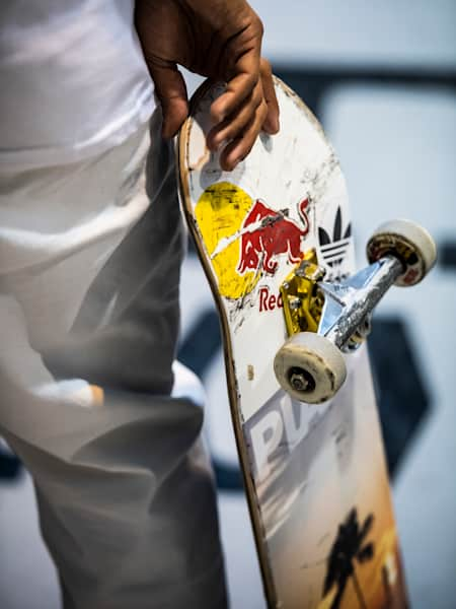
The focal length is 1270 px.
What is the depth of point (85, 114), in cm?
91.4
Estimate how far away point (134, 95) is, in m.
0.939
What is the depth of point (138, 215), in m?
0.978
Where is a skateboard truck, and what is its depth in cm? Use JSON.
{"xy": [343, 308], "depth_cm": 101.1}
